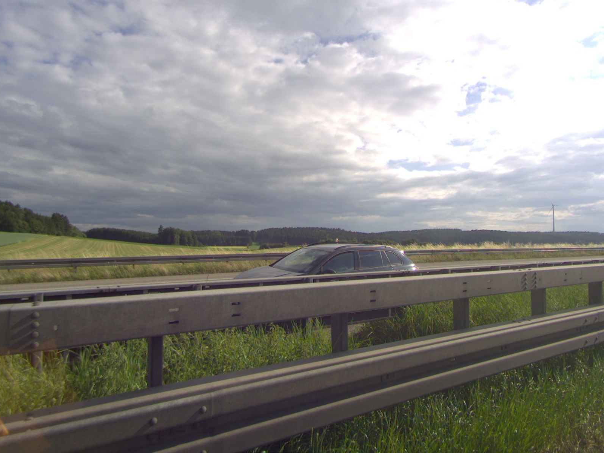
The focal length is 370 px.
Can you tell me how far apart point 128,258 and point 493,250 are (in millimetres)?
25461

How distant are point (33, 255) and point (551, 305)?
50.0 ft

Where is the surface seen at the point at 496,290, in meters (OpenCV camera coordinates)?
(1.71, 0.54, 3.38)

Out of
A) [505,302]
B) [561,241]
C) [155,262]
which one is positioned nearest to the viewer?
[505,302]

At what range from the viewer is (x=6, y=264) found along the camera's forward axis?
12.1 meters

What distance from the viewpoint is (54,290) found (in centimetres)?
963

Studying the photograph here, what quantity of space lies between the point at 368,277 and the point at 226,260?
39.1ft

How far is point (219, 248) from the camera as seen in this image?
17.2m

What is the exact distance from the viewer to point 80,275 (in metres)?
13.0

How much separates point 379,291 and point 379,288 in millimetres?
70

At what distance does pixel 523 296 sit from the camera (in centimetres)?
547

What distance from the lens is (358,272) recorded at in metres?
5.13

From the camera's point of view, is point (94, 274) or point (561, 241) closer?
point (94, 274)

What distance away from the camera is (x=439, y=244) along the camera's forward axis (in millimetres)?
25078

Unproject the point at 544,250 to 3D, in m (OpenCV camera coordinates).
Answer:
(20.09, 1.90, 32.05)

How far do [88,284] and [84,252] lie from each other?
3726mm

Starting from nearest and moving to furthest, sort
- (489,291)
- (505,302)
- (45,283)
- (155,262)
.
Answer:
(489,291), (505,302), (45,283), (155,262)

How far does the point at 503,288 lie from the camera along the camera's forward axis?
11.2ft

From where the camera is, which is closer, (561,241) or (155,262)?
(155,262)

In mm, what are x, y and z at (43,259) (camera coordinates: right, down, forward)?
(-9197, 1121, 12688)

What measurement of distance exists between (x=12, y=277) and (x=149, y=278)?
15.1 ft

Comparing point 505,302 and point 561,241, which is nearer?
point 505,302

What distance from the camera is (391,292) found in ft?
26.9
